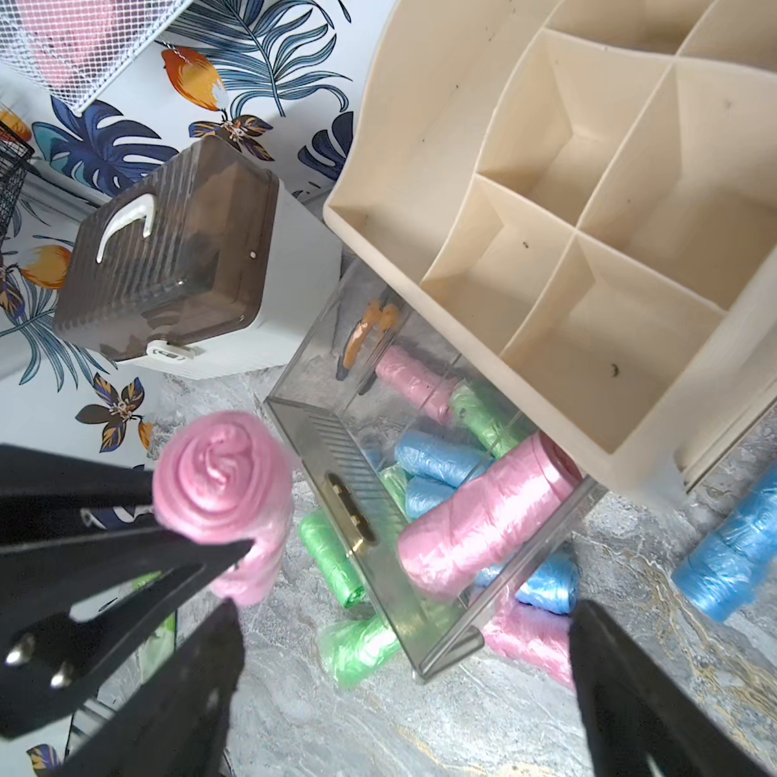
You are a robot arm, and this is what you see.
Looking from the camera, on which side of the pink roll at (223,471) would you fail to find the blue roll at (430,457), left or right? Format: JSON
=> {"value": "left"}
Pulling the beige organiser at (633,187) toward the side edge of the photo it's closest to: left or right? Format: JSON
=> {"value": "right"}
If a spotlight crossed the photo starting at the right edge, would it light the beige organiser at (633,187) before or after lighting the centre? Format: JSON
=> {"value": "before"}
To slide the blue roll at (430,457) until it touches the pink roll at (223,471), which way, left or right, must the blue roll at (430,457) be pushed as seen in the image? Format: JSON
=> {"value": "left"}
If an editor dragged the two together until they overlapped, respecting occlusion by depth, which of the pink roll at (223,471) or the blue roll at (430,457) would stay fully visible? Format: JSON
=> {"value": "the pink roll"}
